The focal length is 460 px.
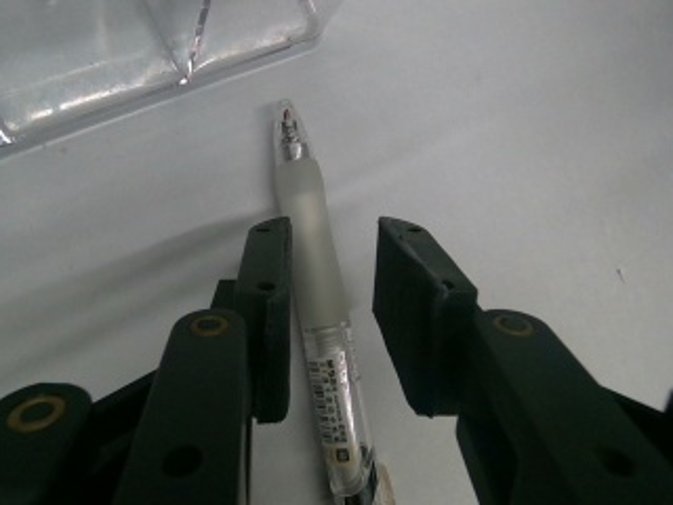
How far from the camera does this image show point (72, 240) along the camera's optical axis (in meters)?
0.091

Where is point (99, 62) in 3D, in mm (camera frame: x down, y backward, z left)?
(-42, -97, 52)

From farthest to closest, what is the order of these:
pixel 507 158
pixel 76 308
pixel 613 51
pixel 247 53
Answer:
pixel 613 51 > pixel 507 158 > pixel 247 53 > pixel 76 308

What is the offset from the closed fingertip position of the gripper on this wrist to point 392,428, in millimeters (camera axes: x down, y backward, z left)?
(43, -6, -12)

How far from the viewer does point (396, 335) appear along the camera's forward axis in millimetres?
89

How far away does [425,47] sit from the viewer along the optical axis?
0.138 metres

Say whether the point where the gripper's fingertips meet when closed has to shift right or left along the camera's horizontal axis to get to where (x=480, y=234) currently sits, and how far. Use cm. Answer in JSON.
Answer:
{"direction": "right", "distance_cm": 4.0}

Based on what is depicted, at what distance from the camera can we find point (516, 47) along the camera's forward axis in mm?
155

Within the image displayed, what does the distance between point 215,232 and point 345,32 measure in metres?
0.068

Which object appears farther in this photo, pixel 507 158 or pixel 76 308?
pixel 507 158

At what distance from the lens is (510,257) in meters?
0.141

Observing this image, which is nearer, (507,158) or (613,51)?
(507,158)

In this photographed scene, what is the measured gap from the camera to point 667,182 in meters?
0.179

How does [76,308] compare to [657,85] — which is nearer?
[76,308]

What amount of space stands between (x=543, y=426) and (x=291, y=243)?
0.185ft

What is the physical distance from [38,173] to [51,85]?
0.019 metres

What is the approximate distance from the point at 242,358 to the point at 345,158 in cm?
7.4

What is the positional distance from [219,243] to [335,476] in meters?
0.056

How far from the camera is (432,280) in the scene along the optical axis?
0.077m

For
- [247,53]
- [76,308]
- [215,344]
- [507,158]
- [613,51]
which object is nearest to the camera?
[215,344]

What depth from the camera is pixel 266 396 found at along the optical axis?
7.1 cm

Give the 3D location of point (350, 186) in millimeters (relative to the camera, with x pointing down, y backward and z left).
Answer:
(-17, -121, -3)

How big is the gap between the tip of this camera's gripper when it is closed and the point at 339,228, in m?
0.010

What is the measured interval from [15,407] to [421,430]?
3.79 inches

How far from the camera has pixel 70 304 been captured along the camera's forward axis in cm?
9.0

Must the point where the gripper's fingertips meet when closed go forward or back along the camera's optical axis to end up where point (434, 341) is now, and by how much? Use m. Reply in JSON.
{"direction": "back", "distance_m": 0.036}

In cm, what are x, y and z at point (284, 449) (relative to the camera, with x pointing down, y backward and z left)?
(4.4, -10.1, 1.2)
